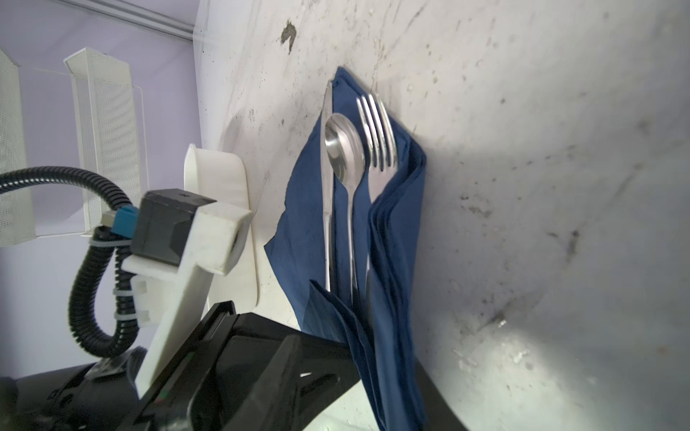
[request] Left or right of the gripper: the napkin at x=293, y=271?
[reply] Left, no doubt.
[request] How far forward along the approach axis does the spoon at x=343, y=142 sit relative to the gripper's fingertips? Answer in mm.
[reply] About 93 millimetres, forward only.
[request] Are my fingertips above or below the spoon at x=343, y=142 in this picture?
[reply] The fingertips appear below the spoon at x=343, y=142 in the picture.
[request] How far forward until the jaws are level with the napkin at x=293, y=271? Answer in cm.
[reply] Roughly 12.8 centimetres.
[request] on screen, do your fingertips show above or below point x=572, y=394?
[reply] In the frame, the fingertips are above point x=572, y=394.
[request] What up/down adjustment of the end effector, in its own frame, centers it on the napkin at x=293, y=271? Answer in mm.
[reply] The gripper should go 74 millimetres down.
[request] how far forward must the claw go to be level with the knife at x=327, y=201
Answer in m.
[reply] 0.111 metres.
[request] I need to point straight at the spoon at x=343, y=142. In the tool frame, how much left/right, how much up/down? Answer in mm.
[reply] Move 4 millimetres right and 53 millimetres up.
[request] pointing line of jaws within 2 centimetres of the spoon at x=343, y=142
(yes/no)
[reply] No
